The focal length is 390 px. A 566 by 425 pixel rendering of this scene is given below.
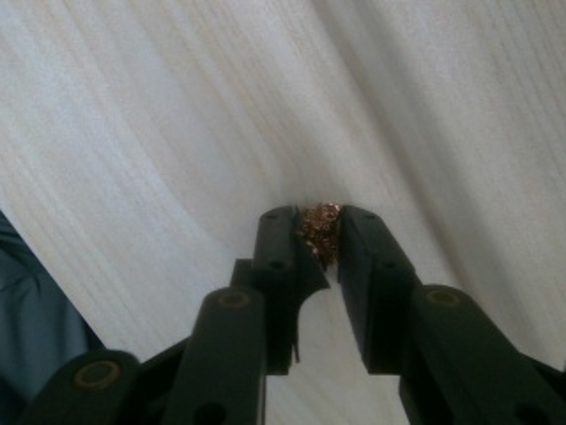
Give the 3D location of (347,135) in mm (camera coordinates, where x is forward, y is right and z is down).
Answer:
(102, 17, -20)

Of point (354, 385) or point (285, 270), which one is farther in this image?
point (354, 385)

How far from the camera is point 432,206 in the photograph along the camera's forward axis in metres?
0.106

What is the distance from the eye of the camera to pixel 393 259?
7.3 cm

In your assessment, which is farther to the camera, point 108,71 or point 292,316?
point 108,71

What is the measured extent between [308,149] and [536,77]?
0.059m

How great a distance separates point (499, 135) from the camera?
99mm

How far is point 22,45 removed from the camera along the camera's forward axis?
0.101 m

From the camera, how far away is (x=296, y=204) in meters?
0.105

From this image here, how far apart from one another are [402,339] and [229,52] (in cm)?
7.9

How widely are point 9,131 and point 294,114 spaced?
0.080 m

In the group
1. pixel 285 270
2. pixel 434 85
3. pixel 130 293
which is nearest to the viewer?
pixel 285 270

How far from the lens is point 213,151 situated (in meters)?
0.105

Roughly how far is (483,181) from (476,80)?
2.6 cm

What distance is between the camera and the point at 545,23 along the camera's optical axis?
9.1 centimetres

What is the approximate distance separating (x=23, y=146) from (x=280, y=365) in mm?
94

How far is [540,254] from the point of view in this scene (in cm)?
10.7

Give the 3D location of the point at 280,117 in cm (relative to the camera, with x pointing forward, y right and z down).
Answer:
(10.2, -0.1, -2.5)

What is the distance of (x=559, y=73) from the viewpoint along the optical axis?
0.309 ft

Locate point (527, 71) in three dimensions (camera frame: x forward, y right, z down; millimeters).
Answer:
(95, 61, -35)

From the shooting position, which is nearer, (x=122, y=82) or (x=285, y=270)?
(x=285, y=270)

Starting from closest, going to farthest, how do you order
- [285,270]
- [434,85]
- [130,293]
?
[285,270], [434,85], [130,293]

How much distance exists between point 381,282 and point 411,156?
0.044m
